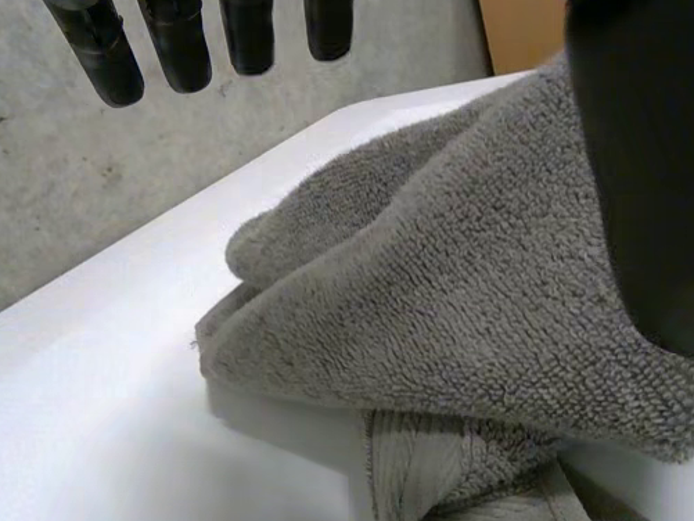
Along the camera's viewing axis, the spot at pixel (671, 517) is 16.1 centimetres out.
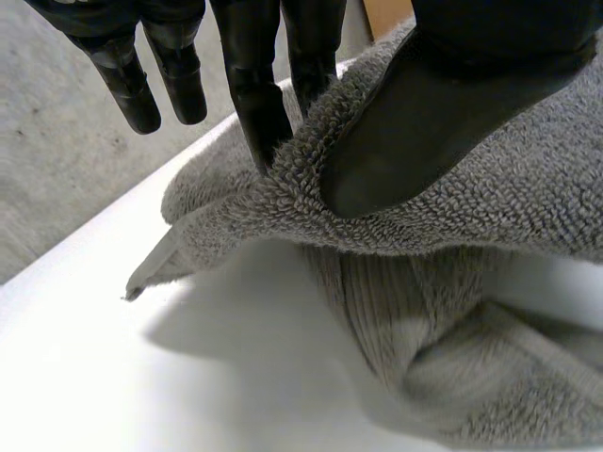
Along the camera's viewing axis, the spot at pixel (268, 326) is 23.1 centimetres out.
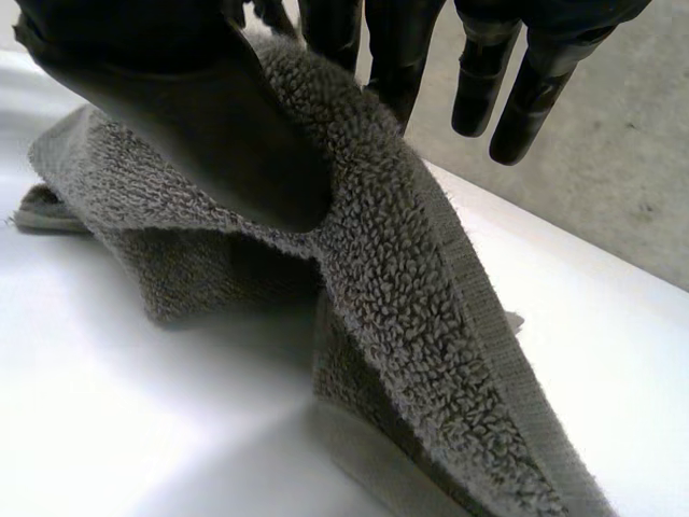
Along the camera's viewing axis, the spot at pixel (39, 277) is 23.3 centimetres out.
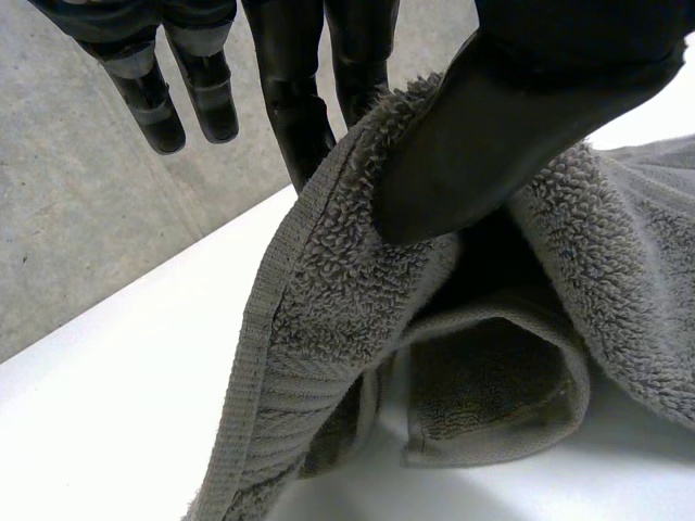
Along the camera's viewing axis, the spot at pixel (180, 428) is 28.3 centimetres out.
